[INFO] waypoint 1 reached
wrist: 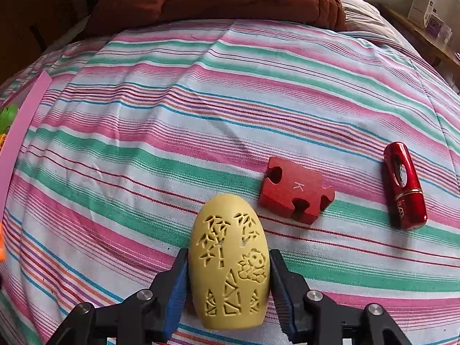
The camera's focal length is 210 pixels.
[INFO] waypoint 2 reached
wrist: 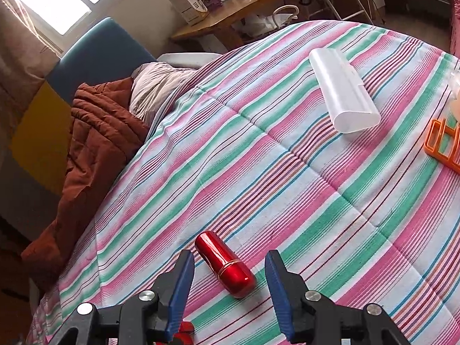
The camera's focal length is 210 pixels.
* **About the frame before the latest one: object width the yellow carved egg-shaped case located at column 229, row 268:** 4.0 cm
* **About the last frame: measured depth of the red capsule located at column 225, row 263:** 17.1 cm
